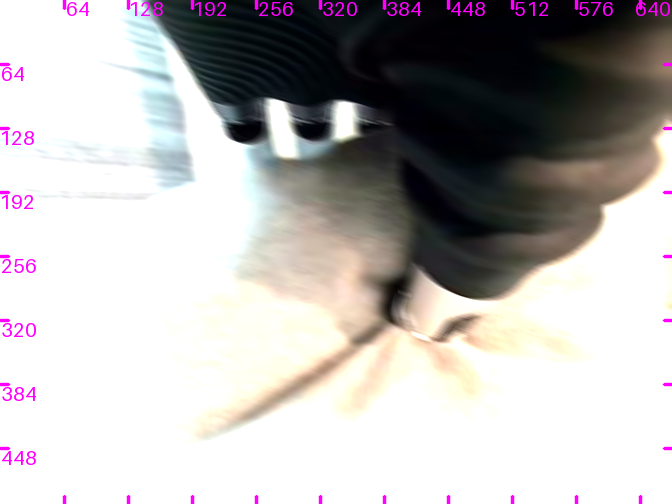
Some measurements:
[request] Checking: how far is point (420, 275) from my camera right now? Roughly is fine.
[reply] 3 inches
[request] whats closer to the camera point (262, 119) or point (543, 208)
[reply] point (543, 208)
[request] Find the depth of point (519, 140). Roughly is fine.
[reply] 2 inches
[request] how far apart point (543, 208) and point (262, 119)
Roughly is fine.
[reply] 3 inches
